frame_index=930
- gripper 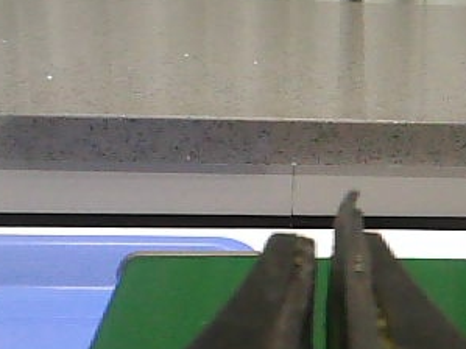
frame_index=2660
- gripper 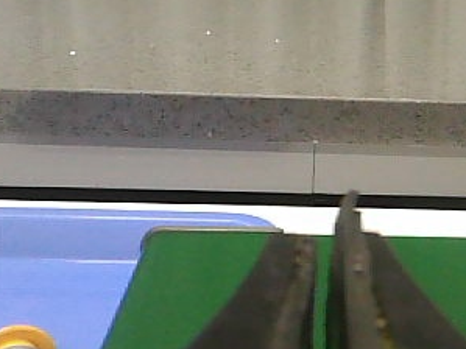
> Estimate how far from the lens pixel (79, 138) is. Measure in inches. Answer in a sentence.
Measured from the camera, pixel (79, 138) is 25.1 inches away.
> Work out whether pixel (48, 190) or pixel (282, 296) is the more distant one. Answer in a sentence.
Of pixel (48, 190) and pixel (282, 296), the one farther from the camera is pixel (48, 190).
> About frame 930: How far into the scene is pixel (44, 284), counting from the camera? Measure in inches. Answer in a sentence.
The z-distance from the camera to pixel (44, 284) is 22.0 inches.
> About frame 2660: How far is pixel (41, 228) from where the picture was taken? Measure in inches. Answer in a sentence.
Pixel (41, 228) appears at a camera distance of 22.1 inches.
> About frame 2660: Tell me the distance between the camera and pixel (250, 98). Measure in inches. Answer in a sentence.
The z-distance from the camera to pixel (250, 98) is 23.9 inches.
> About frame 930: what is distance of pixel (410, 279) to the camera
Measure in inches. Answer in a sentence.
Relative to the camera, pixel (410, 279) sits at a depth of 4.0 inches.
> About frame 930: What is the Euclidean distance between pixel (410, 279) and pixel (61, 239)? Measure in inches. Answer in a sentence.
The distance from pixel (410, 279) to pixel (61, 239) is 19.0 inches.
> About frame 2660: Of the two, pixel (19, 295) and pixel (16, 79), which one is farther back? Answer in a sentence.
Between pixel (19, 295) and pixel (16, 79), the object deeper in the scene is pixel (16, 79).
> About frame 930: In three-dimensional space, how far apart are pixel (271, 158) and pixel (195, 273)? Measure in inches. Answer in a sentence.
The estimated distance from pixel (195, 273) to pixel (271, 158) is 7.9 inches.
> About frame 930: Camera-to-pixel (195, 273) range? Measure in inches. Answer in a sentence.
The image puts pixel (195, 273) at a depth of 17.3 inches.
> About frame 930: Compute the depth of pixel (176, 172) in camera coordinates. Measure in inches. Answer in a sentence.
From the lens, pixel (176, 172) is about 25.1 inches away.
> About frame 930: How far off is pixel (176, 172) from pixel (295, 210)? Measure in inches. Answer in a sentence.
Measured in 3D, the distance from pixel (295, 210) to pixel (176, 172) is 4.1 inches.
